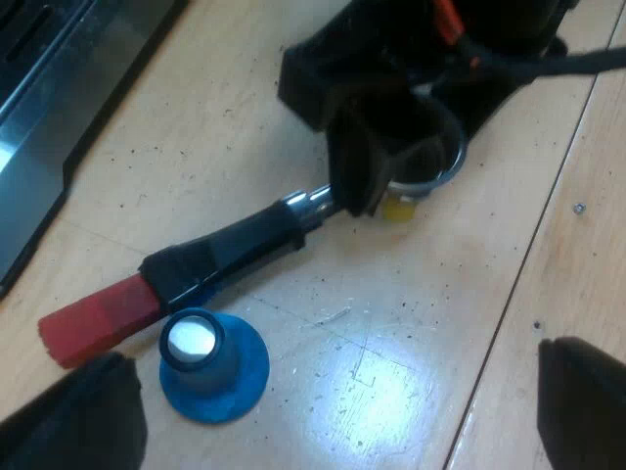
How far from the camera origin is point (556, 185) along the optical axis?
0.33 metres

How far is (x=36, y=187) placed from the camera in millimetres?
288

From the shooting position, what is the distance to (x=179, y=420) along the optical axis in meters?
0.28

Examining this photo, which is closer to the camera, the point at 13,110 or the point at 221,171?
the point at 13,110

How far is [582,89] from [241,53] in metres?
0.20

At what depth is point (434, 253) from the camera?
1.019 ft

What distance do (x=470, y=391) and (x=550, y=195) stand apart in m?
0.12

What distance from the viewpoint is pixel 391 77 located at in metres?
0.20

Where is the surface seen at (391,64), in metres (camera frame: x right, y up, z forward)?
(0.023, 0.061, 0.197)

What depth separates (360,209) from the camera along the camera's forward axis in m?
0.26

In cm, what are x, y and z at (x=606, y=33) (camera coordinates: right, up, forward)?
(17.4, 13.2, 36.3)

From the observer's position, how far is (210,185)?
32.3 cm

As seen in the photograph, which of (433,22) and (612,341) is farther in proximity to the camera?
(612,341)

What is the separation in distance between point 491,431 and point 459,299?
0.212 ft

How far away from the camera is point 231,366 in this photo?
0.25 metres

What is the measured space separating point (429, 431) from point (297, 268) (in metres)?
0.10

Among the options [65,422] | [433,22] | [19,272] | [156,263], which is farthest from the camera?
[19,272]

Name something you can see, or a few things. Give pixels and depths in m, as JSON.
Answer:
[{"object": "wooden bench", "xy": [411, 322], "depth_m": 0.297}, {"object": "coffee machine", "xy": [34, 117], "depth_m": 0.276}, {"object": "round basket", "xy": [444, 166], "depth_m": 0.279}]
